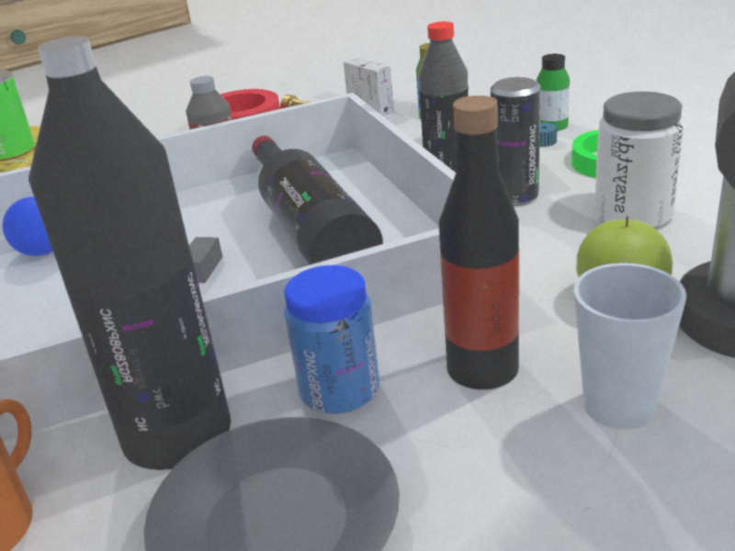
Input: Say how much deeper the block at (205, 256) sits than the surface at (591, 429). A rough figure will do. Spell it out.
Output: Two hundred twenty-five millimetres.
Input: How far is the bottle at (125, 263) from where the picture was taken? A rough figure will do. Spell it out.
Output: Five hundred twenty-five millimetres.
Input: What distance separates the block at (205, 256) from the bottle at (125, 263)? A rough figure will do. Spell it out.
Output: Three hundred eleven millimetres.
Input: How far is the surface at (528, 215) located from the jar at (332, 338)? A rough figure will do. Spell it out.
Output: Three hundred seventy-five millimetres.
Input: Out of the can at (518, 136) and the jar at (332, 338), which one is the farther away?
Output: The can.
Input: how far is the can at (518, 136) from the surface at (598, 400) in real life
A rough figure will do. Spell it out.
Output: Three hundred sixty-three millimetres.
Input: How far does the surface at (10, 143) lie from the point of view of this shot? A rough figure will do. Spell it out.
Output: One thousand one hundred thirty-one millimetres.
